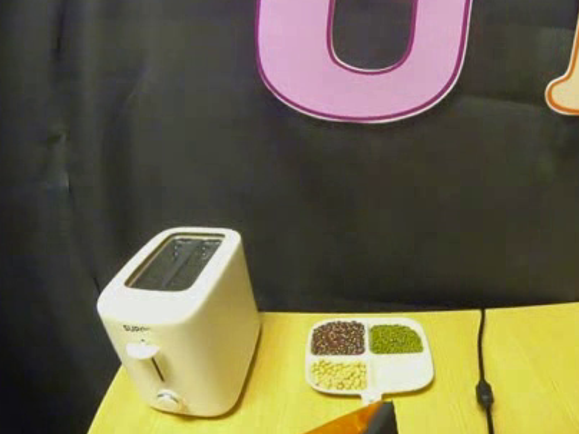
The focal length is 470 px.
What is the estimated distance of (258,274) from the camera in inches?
26.62

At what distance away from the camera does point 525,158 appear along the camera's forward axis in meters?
0.515

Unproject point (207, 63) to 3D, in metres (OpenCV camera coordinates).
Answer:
(-0.125, -0.215, 0.570)

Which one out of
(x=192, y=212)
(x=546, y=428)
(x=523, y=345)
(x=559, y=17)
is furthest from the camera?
(x=192, y=212)

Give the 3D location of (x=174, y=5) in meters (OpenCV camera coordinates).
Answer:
(-0.190, -0.304, 0.553)

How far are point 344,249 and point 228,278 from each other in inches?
7.37

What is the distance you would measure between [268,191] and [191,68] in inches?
8.44

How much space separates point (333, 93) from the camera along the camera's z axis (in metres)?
0.544

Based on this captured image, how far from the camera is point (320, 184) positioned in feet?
1.967

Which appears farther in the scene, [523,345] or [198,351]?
[523,345]

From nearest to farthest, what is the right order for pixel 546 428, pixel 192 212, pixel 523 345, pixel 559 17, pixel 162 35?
pixel 546 428
pixel 559 17
pixel 523 345
pixel 162 35
pixel 192 212

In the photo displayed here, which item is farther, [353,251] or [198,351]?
[353,251]

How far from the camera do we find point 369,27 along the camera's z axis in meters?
0.501

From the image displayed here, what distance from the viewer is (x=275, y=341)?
596 mm

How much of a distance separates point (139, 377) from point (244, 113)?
37.2 cm

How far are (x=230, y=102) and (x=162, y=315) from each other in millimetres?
313

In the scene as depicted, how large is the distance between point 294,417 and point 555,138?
49.3 cm

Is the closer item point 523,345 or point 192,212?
point 523,345

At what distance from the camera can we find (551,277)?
1.885 feet

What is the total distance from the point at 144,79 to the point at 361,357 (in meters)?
0.497

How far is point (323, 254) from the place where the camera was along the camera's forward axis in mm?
640

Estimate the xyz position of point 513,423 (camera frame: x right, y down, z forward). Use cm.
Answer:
(21.0, 25.3, 39.5)

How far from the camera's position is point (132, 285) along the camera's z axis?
1.545 ft
